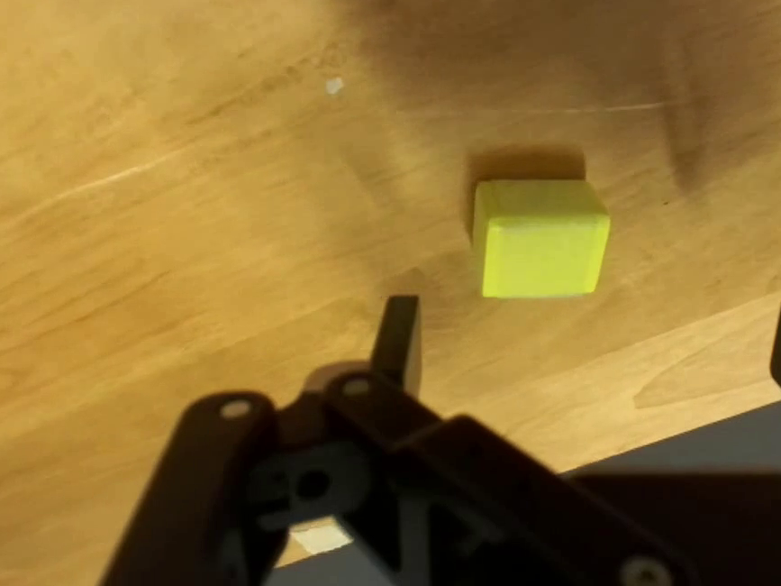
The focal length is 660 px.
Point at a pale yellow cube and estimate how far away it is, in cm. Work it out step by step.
Position in the image: (545, 252)
Endpoints: (540, 177), (540, 297)
Size in pixels = 297 - 177 = 120 px
Physical size ≈ 3.6 cm
Depth = focal length * physical size / size in pixels = 660 * 3.6 / 120 = 19.8 cm
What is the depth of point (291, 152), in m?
0.185
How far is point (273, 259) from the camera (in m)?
0.210
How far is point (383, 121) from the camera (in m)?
0.182
